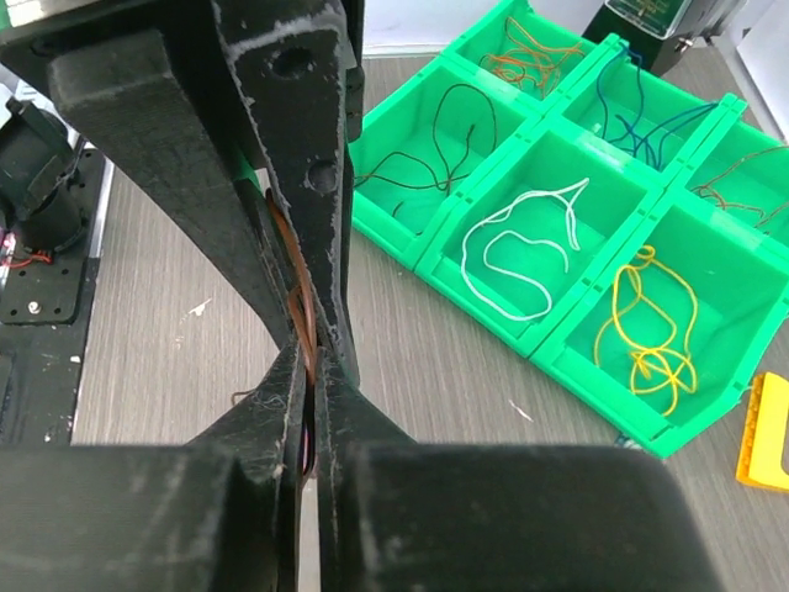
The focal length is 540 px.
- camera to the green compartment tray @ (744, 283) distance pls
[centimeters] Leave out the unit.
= 44.2
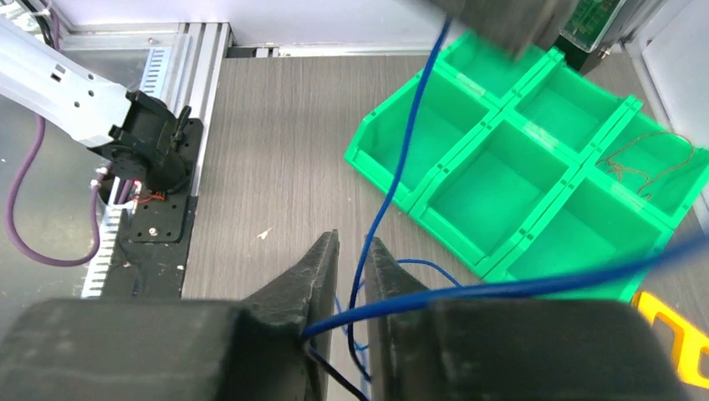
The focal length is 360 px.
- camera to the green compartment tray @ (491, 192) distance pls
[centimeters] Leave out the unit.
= 51.2
